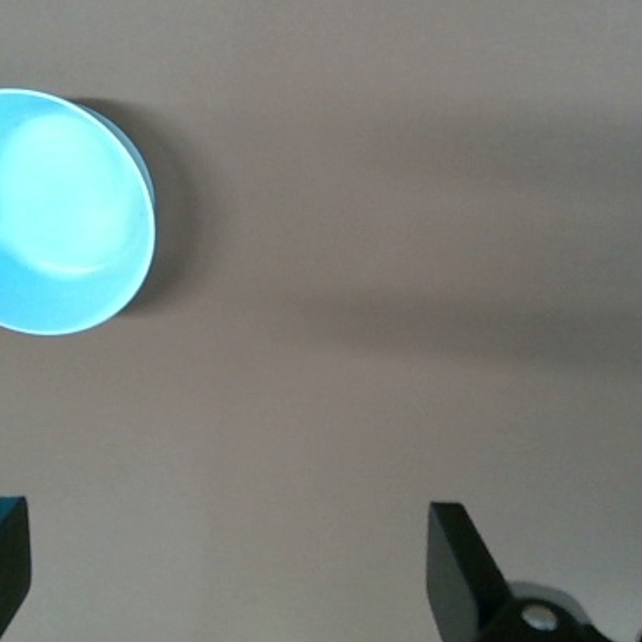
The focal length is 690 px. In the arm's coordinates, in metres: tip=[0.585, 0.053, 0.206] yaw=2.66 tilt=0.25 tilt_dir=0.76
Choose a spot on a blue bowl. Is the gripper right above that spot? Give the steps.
Blue bowl: at (29, 212)
Where the gripper would land: (285, 247)
Error right in the picture ≈ -0.135 m
Error up in the picture ≈ 0.019 m
Picture right, in the arm's axes = (cos(yaw), sin(yaw)) = (cos(2.66), sin(2.66)) = (-0.886, 0.463)
Picture up, in the arm's axes = (-sin(yaw), cos(yaw)) = (-0.463, -0.886)
Move = error right × picture right + error up × picture up = -0.135 × (-0.886, 0.463) + 0.019 × (-0.463, -0.886) = (0.111, -0.079) m
Goal = tip + move = (0.585, 0.053) + (0.111, -0.079) = (0.696, -0.026) m
Length of the move = √(0.111² + (-0.079)²) = 0.136 m
Lined up (within 0.02 m)? 0.136 ≥ 0.02, so no
